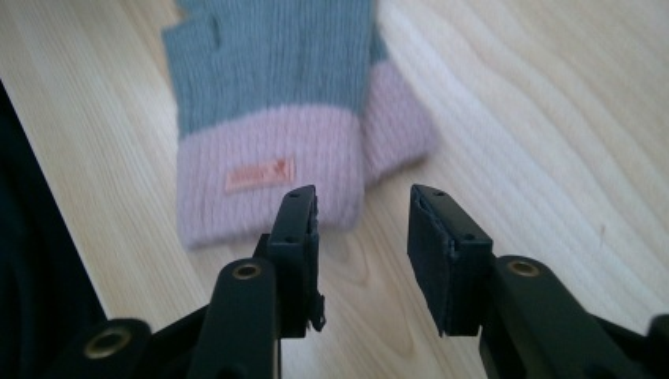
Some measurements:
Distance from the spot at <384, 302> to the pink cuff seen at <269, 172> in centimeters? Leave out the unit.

8.0

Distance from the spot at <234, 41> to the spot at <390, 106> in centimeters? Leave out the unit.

8.8

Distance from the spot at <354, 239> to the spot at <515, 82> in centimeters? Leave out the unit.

11.1

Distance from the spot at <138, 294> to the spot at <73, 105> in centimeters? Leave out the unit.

11.4

